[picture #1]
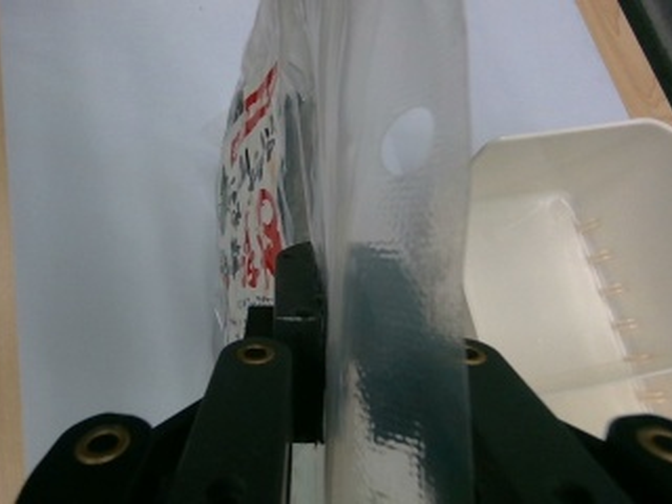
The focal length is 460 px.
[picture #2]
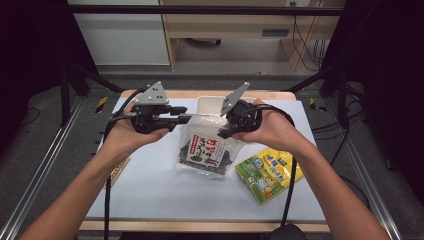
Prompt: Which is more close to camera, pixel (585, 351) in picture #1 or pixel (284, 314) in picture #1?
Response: pixel (284, 314) in picture #1

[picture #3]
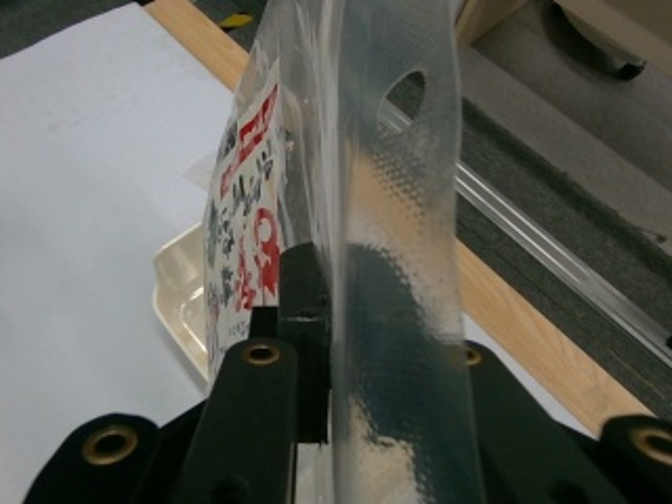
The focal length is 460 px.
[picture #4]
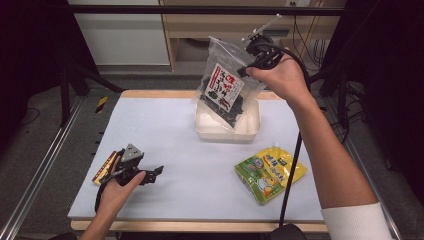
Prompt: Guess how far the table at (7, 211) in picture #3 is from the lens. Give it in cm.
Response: 40.6

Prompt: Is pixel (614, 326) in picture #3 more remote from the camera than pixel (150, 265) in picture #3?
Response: Yes

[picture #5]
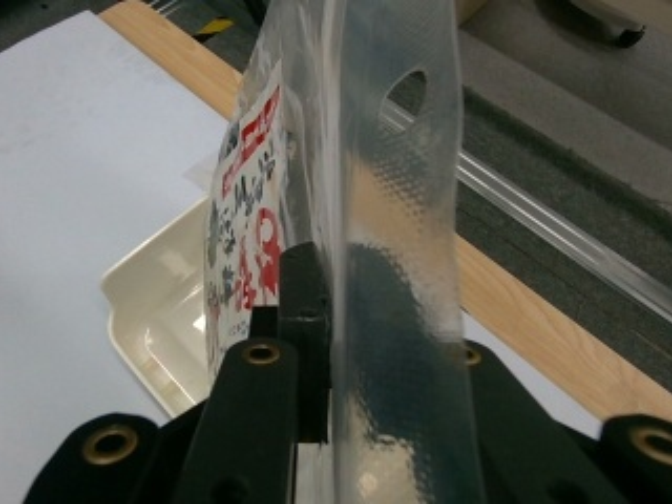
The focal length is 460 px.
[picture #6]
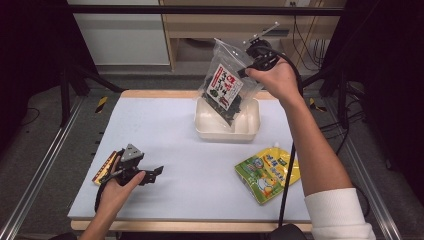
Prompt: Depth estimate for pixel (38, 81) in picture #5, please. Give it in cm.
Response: 45.9

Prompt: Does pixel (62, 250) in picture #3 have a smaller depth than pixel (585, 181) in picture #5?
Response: Yes

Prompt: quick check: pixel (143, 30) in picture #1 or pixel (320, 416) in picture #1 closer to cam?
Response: pixel (320, 416) in picture #1

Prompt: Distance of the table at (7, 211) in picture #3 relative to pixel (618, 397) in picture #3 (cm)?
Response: 61.1

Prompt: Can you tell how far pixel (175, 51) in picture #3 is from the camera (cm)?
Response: 52.7

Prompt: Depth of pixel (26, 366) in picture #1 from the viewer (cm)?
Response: 26.5

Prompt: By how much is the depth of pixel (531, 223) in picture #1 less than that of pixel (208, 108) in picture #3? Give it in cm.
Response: 14.0

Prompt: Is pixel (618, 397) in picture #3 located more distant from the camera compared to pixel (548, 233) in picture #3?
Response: No

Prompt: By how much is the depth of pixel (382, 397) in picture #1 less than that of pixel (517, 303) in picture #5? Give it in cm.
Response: 36.6

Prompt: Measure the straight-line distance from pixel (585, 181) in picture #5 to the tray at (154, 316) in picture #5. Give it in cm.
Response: 122.3

